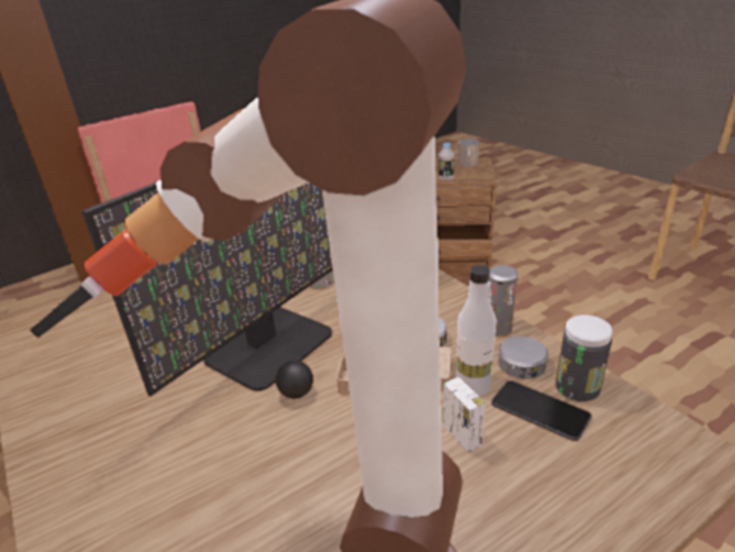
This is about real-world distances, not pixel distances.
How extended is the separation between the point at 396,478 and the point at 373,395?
0.329ft

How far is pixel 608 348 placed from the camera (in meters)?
0.865

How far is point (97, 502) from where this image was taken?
0.793 meters

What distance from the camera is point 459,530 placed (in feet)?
2.393

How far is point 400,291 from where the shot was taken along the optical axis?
40.4 cm

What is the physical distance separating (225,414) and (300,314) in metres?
0.295

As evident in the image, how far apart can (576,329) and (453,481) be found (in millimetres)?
392

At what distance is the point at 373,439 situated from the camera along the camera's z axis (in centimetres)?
48.6

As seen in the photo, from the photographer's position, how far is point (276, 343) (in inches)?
42.67

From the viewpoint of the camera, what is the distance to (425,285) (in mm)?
414

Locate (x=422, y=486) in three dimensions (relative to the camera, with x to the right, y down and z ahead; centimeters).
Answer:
(5.1, 19.6, 51.5)

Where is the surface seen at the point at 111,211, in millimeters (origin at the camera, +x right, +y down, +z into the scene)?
(-342, -86, 741)

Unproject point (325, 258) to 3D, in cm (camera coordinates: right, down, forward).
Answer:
(-8.9, -3.6, 115.5)

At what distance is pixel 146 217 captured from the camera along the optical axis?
580mm

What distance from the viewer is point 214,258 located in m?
0.910
